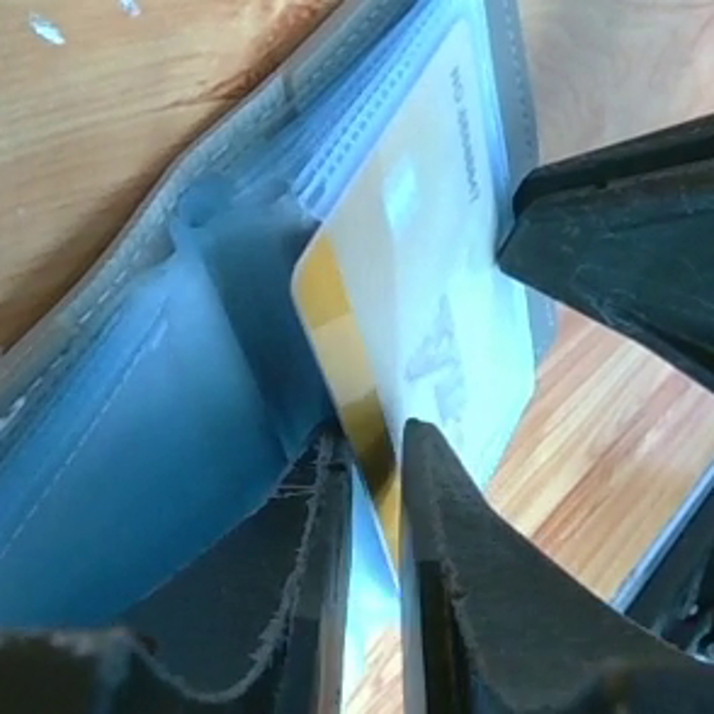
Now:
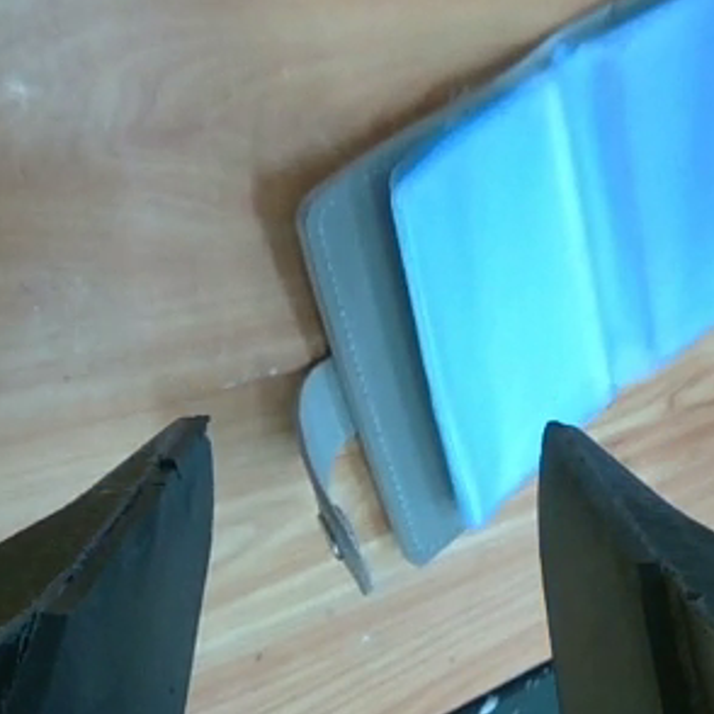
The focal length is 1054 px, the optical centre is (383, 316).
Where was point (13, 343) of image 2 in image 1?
out of view
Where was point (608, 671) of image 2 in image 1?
on the gripper
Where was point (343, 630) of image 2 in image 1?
out of view
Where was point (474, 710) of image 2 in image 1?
out of view
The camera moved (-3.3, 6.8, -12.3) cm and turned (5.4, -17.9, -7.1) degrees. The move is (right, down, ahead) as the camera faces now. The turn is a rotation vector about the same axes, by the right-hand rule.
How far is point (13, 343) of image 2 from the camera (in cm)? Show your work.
Match in image 1: out of view, so can't triangulate
Depth by eye ~ 18.8 cm
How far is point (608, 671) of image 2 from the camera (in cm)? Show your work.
Match in image 1: it moves with the camera, so can't triangulate
Depth by eye ~ 10.1 cm
